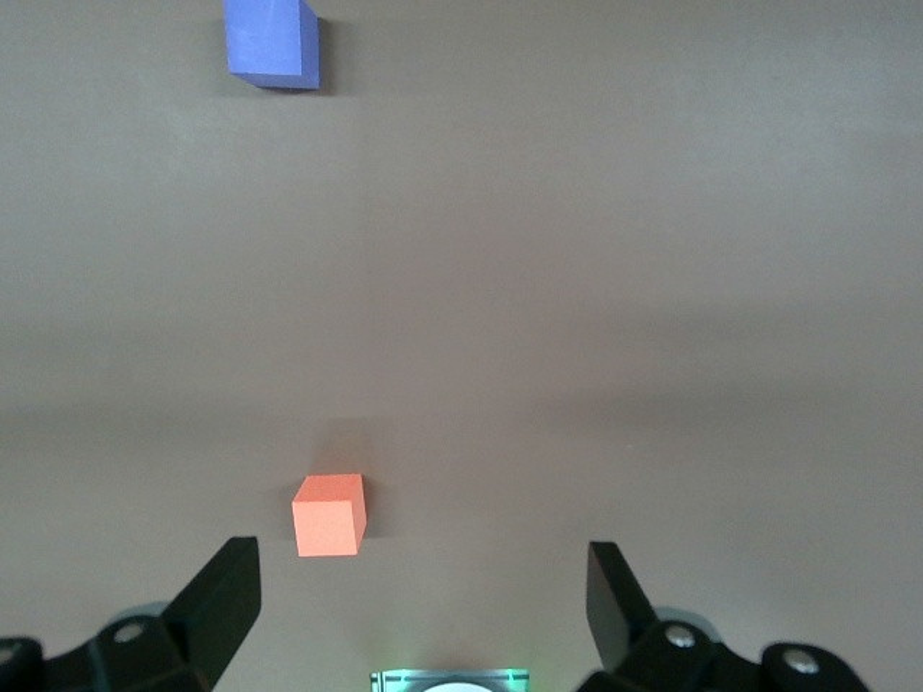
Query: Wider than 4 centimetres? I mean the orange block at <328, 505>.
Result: Yes.
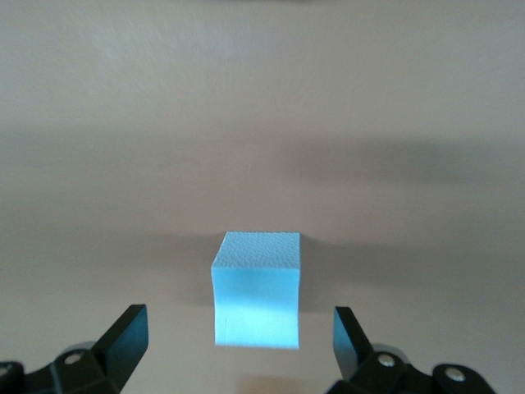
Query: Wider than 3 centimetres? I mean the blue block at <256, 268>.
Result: Yes.
